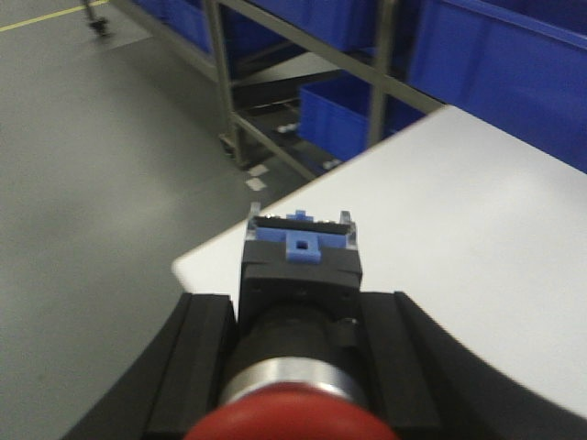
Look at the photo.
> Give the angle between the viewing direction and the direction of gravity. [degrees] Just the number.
43
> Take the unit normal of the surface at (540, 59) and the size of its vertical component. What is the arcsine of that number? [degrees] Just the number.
6
